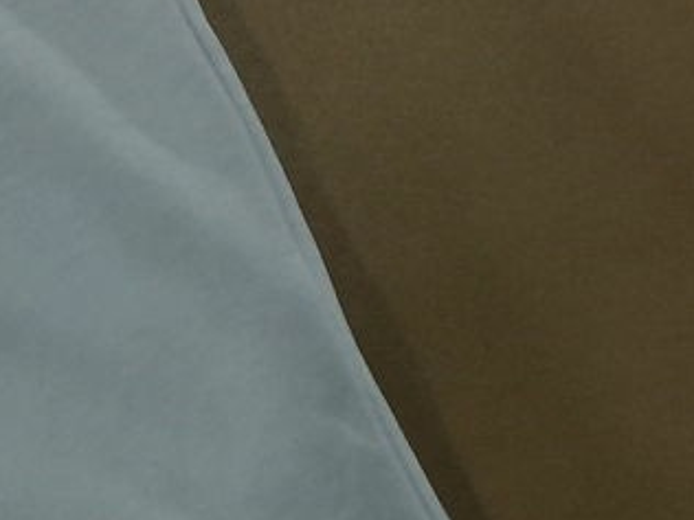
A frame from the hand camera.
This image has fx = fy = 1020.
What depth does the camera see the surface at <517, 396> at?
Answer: That's 17.5cm.
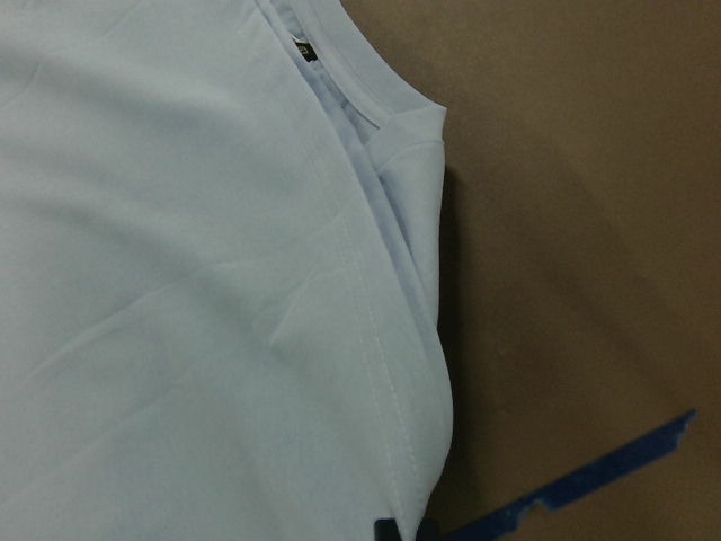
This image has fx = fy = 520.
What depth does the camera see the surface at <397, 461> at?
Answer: That's 16.1cm.
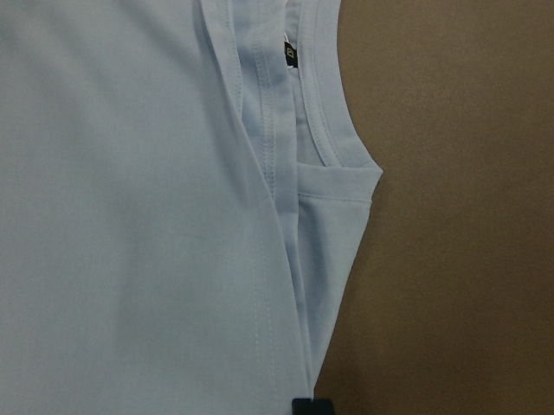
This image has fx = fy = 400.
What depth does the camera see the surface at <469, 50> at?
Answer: That's 23.9cm.
